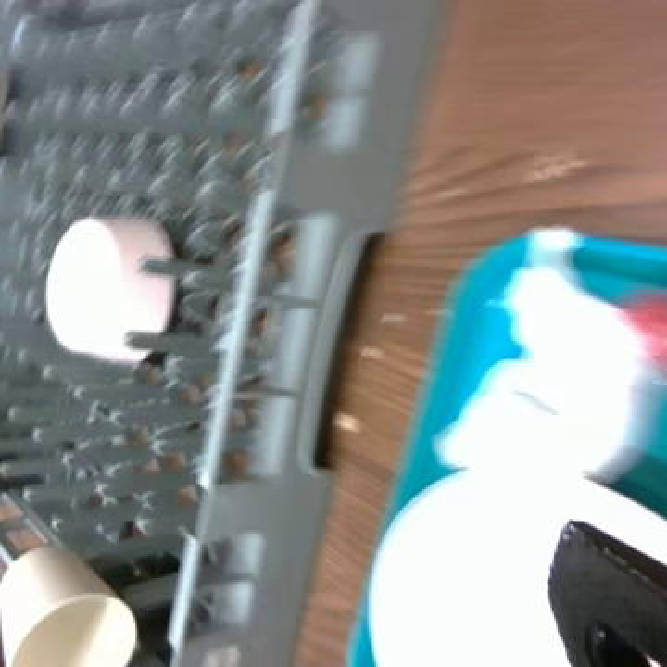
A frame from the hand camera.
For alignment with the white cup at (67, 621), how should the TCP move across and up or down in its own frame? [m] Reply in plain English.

In the gripper's own frame, pointing the fingers straight at the white cup at (67, 621) calls for a shift of 0.120 m to the left and 0.242 m down.

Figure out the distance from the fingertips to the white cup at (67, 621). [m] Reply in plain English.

The white cup at (67, 621) sits 0.328 m from the gripper's fingertips.

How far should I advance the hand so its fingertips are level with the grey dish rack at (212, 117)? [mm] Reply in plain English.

In the gripper's forward direction, the gap from the tips to the grey dish rack at (212, 117) measures 430 mm.

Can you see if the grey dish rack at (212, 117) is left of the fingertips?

yes

